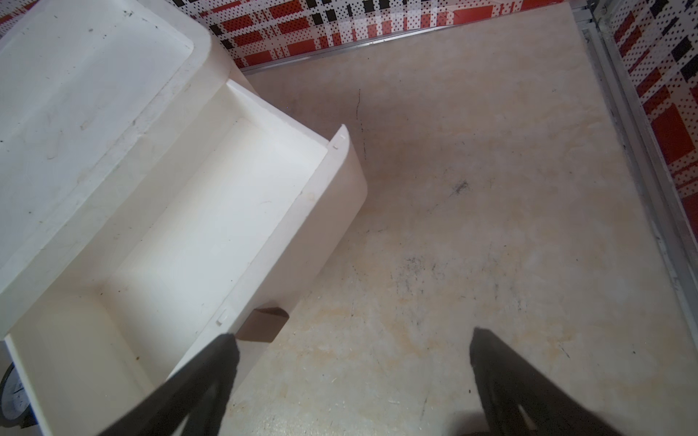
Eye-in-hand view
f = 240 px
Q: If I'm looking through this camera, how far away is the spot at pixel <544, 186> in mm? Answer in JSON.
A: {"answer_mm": 334}
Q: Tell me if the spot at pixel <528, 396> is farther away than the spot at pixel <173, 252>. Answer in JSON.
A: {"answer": false}
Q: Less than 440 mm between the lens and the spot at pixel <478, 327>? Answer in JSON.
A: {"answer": true}
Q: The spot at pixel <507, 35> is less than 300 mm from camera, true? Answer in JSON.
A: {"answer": false}
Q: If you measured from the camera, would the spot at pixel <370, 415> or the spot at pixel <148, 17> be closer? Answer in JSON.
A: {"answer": "spot at pixel <148, 17>"}
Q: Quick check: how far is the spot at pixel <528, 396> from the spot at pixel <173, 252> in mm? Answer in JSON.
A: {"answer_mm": 282}
